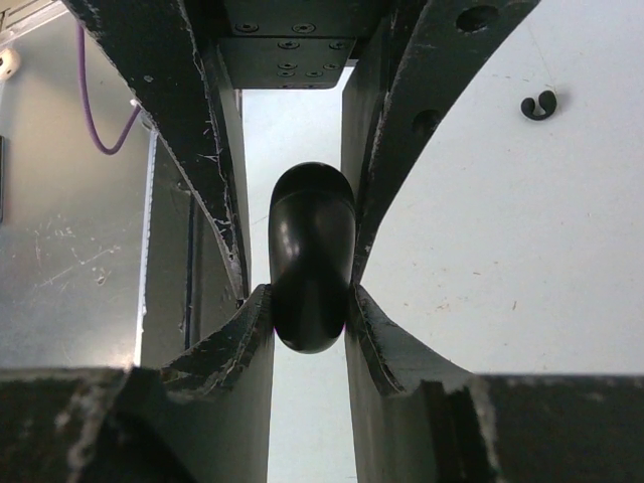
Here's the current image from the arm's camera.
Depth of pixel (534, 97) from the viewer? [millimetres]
It's about 377 millimetres away.
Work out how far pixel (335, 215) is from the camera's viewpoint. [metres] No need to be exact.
0.11 metres.
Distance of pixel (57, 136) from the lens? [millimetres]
I'd say 618 millimetres.
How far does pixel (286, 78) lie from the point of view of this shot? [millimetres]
Around 148 millimetres.
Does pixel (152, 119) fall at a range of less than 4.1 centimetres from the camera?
No.
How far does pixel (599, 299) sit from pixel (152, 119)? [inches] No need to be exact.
13 inches
